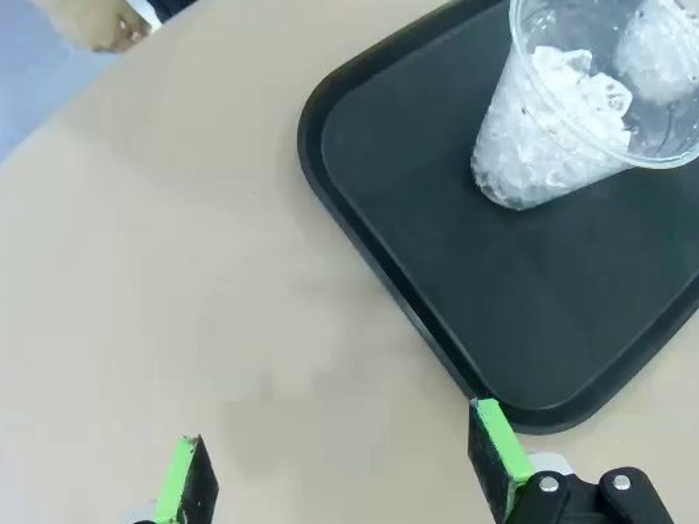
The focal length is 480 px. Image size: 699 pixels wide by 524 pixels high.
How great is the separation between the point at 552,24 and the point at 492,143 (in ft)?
0.232

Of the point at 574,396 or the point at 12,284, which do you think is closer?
the point at 574,396

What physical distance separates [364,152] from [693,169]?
245mm

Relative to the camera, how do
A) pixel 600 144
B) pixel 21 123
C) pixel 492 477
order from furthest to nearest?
pixel 21 123
pixel 600 144
pixel 492 477

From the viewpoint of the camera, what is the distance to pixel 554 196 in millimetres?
238

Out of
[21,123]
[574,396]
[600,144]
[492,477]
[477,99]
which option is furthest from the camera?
[21,123]

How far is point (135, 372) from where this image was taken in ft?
0.937

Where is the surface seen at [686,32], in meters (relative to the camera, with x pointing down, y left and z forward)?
(-0.097, -0.141, 0.148)

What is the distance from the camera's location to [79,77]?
1.348m

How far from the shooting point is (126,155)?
1.010 feet

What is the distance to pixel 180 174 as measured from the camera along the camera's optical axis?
0.303 meters

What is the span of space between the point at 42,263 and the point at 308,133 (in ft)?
0.701

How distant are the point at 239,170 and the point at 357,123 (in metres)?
0.082

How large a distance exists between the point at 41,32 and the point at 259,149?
1.737 metres

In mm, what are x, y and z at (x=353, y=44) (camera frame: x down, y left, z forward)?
(-151, -4, 310)

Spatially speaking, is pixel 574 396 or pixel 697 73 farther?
pixel 574 396

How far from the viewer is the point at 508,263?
28.4 centimetres

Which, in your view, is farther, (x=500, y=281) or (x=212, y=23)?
(x=212, y=23)

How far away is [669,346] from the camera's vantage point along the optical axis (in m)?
0.273

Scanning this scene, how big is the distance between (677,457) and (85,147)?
48.3 centimetres

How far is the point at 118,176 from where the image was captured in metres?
0.306

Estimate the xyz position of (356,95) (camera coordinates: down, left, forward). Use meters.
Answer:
(-0.110, -0.005, 0.303)

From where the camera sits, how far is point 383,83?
0.304 metres
